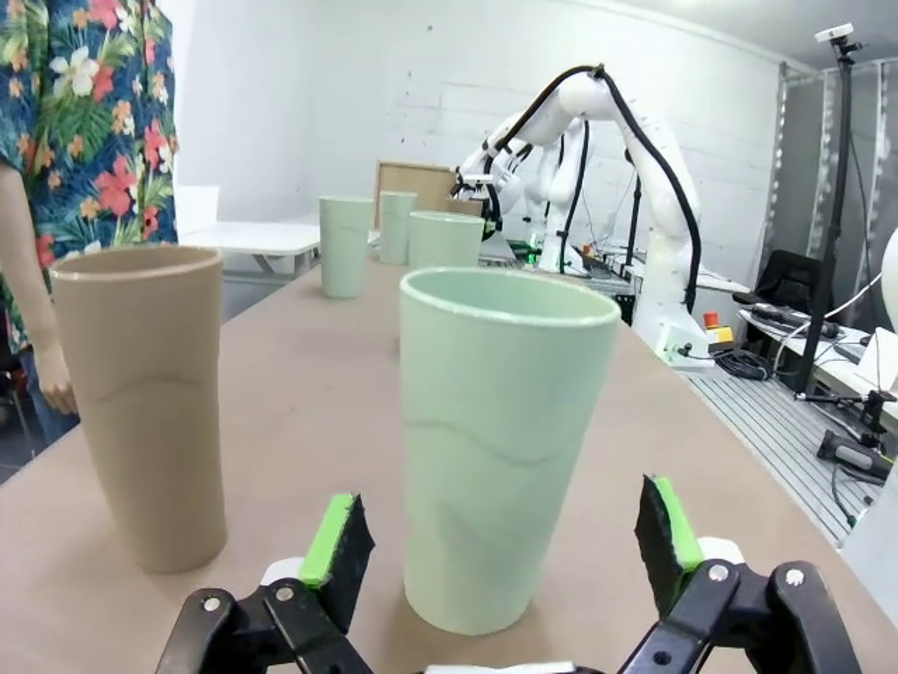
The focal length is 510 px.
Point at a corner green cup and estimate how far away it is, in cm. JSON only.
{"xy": [444, 239], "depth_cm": 54.7}
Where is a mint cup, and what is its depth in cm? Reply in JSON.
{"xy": [507, 350], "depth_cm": 16.8}
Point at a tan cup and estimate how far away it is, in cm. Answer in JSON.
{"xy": [138, 309], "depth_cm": 17.8}
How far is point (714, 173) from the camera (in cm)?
344.2
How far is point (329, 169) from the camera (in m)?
3.623
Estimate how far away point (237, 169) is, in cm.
242.2
